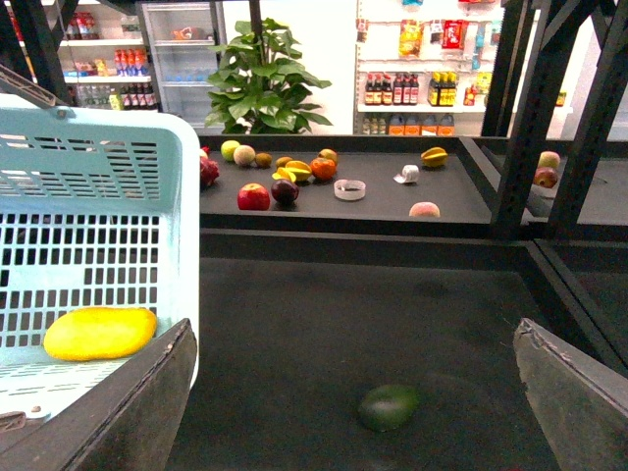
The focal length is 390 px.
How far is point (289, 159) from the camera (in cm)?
139.2
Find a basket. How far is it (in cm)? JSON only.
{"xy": [99, 183], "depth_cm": 48.5}
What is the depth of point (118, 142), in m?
0.415
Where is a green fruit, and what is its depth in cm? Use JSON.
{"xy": [389, 406], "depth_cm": 52.9}
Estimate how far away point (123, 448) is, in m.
0.069
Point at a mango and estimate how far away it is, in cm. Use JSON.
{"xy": [96, 333], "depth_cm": 45.6}
